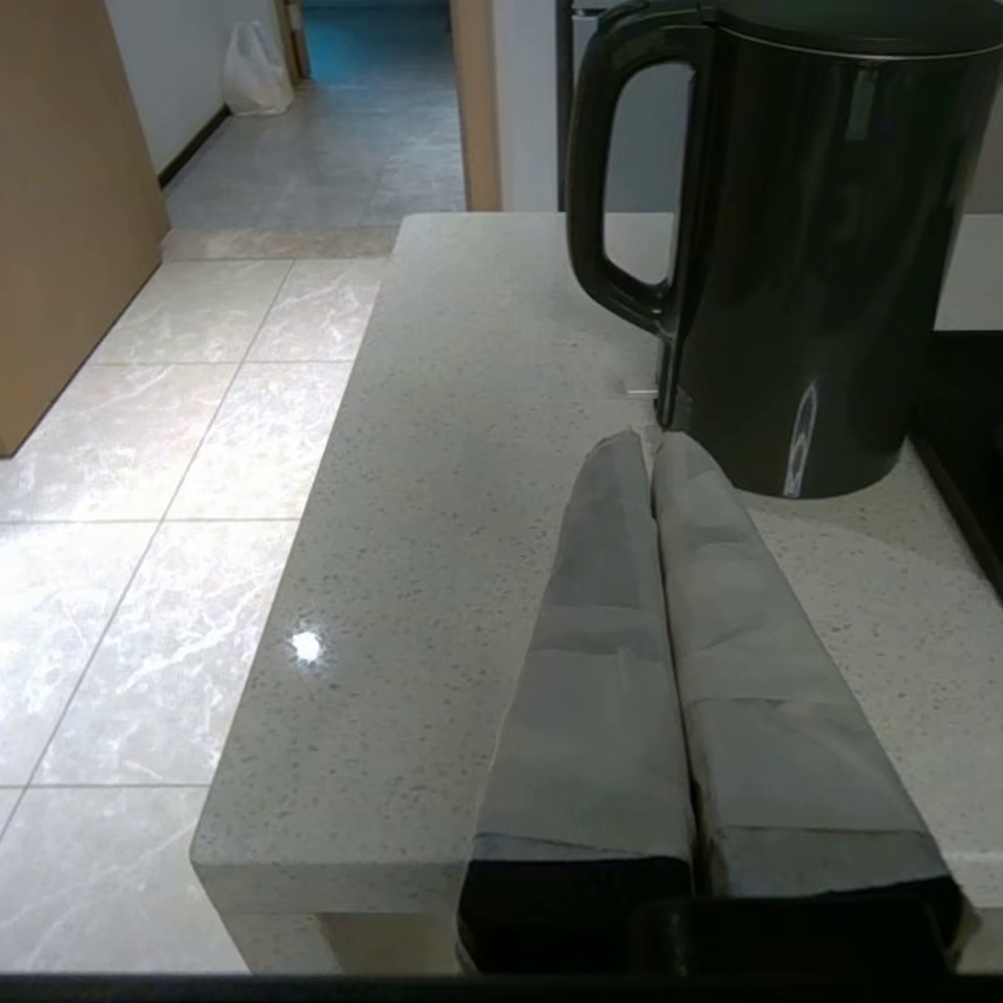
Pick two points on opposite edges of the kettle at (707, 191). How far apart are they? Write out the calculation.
Real span ≈ 18.4 cm
Edge pixels: (568, 146), (945, 270)
Span in pixels = √((945 − 568)² + (270 − 146)²) = 397 px
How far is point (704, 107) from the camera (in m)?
0.403
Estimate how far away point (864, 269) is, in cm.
40.2
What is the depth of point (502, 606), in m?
0.422
